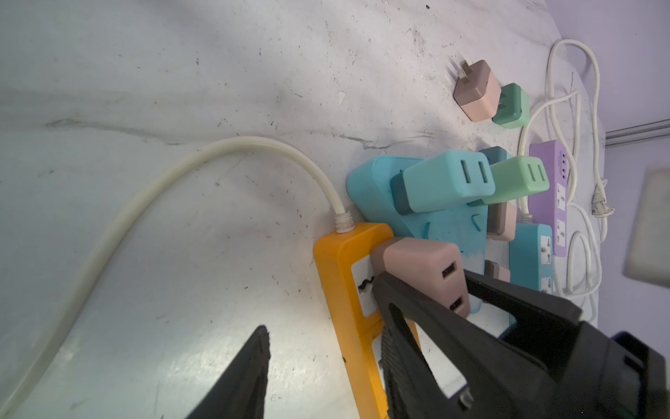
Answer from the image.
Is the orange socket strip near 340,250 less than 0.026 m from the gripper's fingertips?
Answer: nope
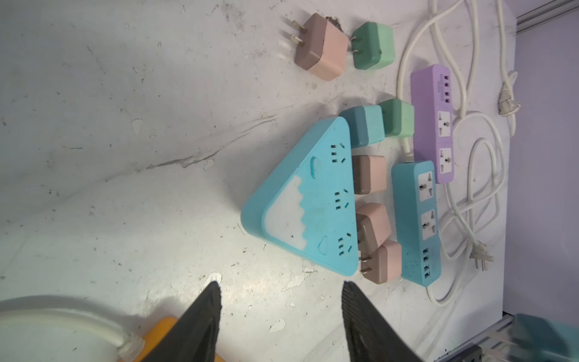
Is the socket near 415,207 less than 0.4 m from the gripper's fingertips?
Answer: yep
